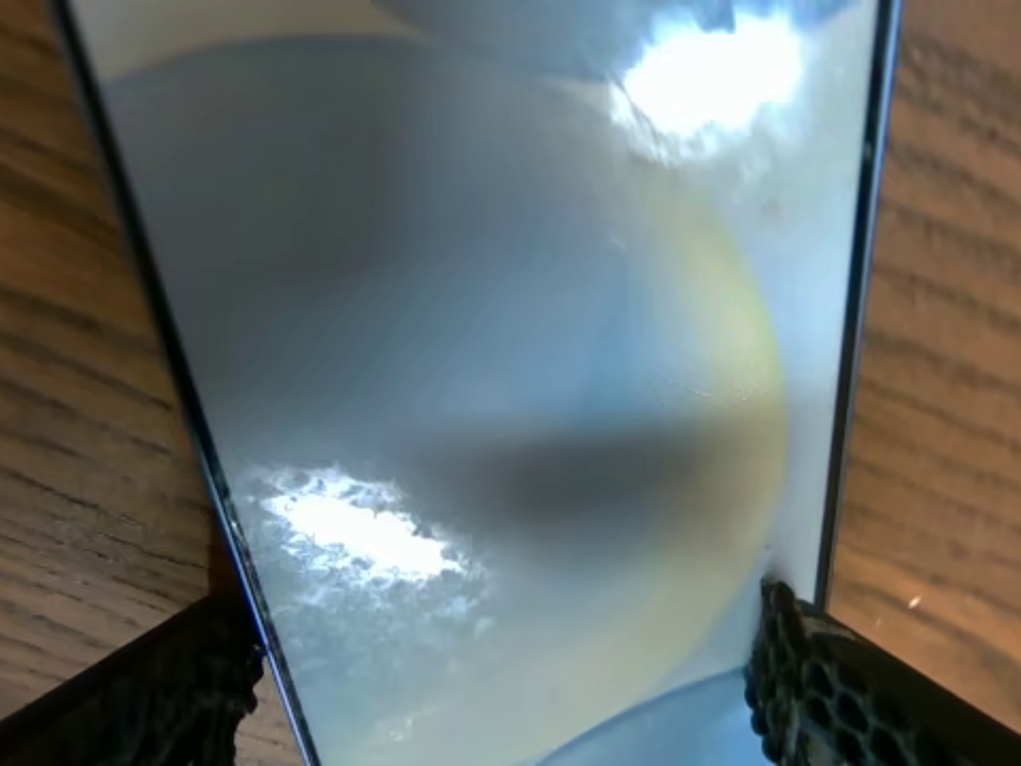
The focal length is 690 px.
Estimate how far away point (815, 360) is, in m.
0.085
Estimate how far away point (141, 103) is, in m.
0.064
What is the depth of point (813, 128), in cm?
7.3
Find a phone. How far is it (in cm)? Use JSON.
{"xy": [498, 211], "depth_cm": 7.0}
